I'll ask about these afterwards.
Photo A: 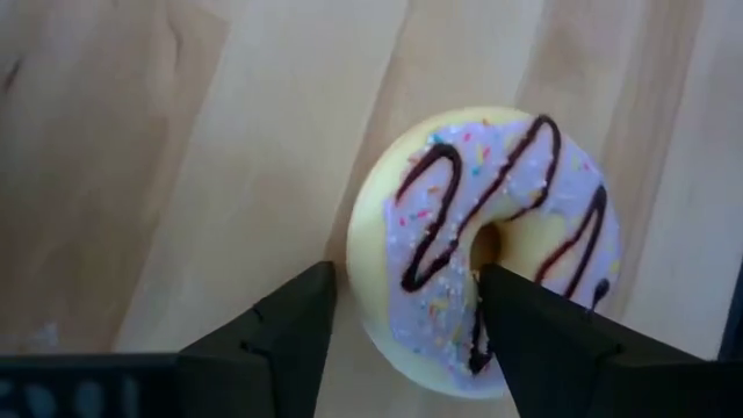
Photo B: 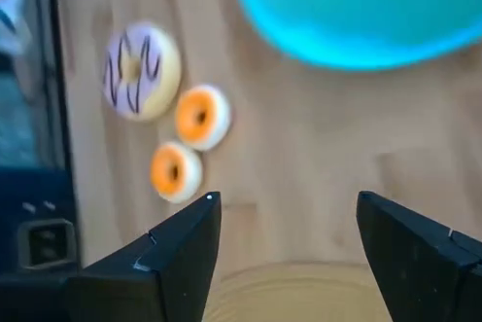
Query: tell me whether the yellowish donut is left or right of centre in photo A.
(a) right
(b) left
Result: a
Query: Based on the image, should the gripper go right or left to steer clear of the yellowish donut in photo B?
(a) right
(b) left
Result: a
